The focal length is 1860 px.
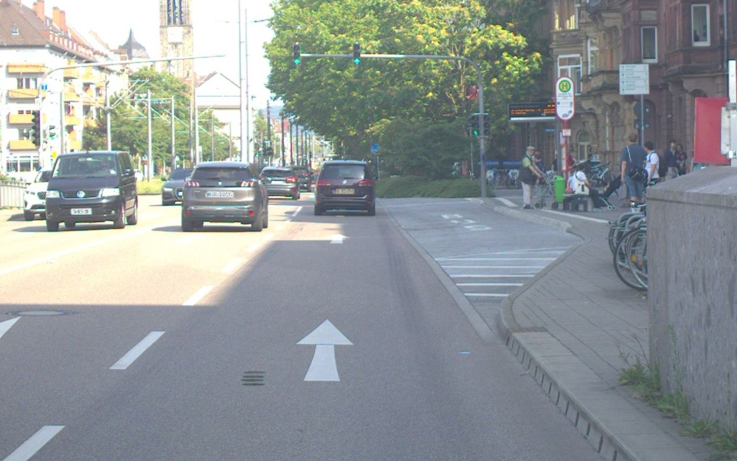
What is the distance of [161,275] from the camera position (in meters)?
25.1

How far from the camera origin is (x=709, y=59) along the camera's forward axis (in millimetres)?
63682

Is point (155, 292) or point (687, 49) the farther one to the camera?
point (687, 49)

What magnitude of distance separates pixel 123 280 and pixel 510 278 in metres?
5.03

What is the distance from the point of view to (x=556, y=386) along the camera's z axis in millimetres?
12972

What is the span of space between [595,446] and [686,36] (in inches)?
2259

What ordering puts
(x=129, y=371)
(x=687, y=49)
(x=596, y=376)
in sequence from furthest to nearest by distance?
(x=687, y=49) → (x=129, y=371) → (x=596, y=376)

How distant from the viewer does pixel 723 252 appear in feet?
31.8

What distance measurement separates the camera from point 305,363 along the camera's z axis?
1459 cm

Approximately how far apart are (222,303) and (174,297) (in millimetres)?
1055

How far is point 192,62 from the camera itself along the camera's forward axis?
230ft

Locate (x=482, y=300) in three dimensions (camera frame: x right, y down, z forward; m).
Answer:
(1.27, 0.78, 20.90)

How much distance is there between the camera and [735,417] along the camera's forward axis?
935cm

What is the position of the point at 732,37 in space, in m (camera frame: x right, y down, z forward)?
(12.50, -6.60, 63.60)

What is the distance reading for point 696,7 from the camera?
65.3 meters

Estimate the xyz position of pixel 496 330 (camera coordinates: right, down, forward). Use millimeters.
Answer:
(1206, 938, 17541)

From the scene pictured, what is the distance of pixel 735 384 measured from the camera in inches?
374

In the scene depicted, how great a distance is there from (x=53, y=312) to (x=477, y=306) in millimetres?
4566

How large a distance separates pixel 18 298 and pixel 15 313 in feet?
6.05

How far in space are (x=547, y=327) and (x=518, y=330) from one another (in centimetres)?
26

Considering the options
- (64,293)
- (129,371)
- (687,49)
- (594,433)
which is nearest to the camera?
(594,433)

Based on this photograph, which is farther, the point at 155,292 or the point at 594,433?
the point at 155,292
